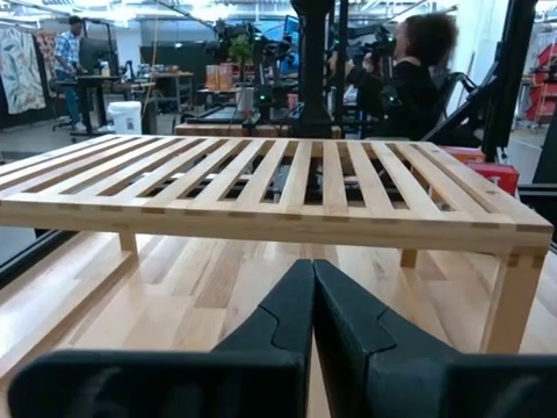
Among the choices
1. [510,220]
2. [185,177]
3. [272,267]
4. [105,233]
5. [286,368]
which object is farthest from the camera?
[105,233]

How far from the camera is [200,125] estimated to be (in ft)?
5.72

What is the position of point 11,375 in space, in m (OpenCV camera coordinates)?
(-0.228, 0.142, 0.317)

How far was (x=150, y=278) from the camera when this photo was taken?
47.1 centimetres

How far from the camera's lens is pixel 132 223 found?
231mm

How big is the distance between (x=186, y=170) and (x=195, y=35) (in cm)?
478.9

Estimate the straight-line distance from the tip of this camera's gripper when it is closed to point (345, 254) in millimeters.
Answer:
437

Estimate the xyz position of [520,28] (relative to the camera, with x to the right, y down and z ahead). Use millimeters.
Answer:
(408, -304, 626)

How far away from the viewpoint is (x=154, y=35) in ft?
14.77

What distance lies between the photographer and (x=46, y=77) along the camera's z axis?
4594mm

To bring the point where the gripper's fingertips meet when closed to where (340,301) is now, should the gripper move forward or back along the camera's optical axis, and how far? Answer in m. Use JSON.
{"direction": "back", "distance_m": 0.032}

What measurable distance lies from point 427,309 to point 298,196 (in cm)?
25.4

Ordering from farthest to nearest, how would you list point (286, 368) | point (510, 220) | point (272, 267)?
point (272, 267) > point (510, 220) > point (286, 368)

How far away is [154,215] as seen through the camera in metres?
0.23

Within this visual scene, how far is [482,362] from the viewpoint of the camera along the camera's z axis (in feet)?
0.11

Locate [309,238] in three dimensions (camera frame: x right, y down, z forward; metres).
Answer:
(0.018, 0.017, 0.220)

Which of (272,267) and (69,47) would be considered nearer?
(272,267)

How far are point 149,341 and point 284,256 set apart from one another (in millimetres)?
226

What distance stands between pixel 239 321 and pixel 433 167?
0.24 metres

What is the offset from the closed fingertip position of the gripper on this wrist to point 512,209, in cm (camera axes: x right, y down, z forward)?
(12.9, -2.0, 11.3)

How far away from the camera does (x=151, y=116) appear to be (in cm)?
502.5

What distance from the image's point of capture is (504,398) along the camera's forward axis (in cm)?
3.6

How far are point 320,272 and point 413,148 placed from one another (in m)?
0.34

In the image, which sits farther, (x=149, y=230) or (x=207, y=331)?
(x=207, y=331)

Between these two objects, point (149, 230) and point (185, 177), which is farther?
point (185, 177)

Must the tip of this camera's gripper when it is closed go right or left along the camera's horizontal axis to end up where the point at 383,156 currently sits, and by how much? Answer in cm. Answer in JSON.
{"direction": "right", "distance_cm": 8.7}

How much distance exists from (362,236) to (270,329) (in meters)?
0.16
